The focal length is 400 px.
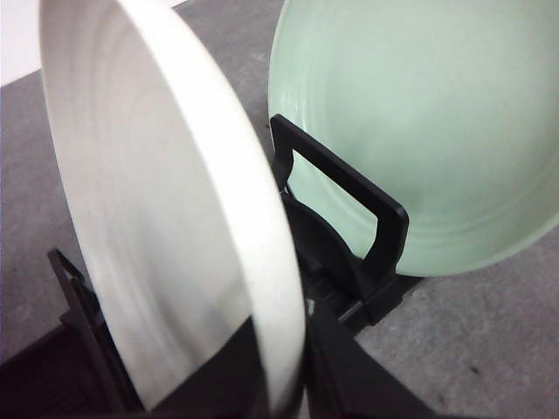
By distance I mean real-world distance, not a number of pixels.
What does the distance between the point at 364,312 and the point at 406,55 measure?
5.84 inches

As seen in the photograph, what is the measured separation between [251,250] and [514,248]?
14.7 cm

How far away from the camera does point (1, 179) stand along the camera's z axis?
0.362 m

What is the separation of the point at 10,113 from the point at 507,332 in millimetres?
507

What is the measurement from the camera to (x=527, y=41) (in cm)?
18.7

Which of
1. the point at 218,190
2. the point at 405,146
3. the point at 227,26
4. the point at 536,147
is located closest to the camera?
the point at 218,190

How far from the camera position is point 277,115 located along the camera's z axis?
0.241 m

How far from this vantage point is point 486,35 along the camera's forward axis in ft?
0.650

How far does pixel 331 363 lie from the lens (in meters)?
0.082

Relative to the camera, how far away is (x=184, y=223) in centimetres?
16.1

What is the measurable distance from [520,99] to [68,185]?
238mm

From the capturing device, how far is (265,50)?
44.1 centimetres

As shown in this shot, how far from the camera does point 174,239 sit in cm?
17.2

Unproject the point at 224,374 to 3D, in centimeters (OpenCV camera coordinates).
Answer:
(-1.3, 3.3, 8.0)

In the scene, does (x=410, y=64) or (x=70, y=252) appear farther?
(x=70, y=252)

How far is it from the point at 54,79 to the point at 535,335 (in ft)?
0.918

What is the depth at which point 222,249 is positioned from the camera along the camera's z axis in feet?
0.475

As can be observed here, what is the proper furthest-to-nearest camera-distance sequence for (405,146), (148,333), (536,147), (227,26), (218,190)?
1. (227,26)
2. (405,146)
3. (148,333)
4. (536,147)
5. (218,190)

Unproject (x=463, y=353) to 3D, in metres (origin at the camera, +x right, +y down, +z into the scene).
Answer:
(0.095, 0.080, 0.219)

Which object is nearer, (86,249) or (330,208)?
(86,249)

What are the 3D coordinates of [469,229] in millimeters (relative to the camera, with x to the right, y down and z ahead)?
(93, 10, 207)

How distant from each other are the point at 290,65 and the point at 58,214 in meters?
0.216

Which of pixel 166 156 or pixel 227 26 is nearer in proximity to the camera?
pixel 166 156
